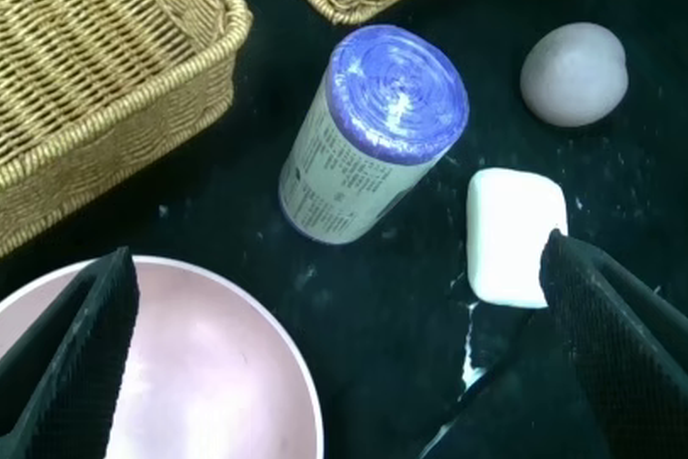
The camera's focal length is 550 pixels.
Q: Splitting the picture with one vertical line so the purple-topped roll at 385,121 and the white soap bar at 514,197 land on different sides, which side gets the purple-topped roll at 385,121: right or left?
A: Left
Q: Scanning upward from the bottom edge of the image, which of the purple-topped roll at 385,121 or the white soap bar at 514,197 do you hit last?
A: The purple-topped roll
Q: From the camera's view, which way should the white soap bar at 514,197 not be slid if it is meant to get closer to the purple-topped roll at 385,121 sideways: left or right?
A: Right
